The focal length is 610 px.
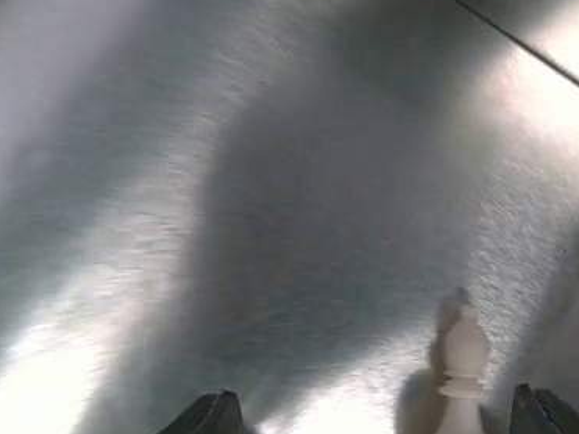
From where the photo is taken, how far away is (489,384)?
0.13 meters

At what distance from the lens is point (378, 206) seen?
13.2cm

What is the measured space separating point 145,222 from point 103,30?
0.04 meters

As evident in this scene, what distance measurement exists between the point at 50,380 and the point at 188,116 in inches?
2.30

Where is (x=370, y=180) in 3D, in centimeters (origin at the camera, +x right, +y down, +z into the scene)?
(1.8, -0.8, 13.2)

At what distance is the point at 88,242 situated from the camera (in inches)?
5.01

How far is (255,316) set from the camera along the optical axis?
0.426 ft

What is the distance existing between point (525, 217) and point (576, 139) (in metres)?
0.02

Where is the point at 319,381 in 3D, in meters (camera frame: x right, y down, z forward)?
(0.007, 0.035, 0.131)

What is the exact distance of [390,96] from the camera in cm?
13.2

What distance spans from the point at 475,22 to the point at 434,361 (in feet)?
0.25

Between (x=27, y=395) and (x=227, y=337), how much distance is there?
0.04 meters

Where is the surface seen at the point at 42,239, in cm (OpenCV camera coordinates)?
(-4.8, 0.4, 12.7)

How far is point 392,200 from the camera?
0.13 metres

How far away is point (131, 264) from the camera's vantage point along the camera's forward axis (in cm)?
12.8

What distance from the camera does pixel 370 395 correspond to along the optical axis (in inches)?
5.20

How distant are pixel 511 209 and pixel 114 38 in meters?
0.09

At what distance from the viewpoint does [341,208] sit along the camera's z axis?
0.431 ft
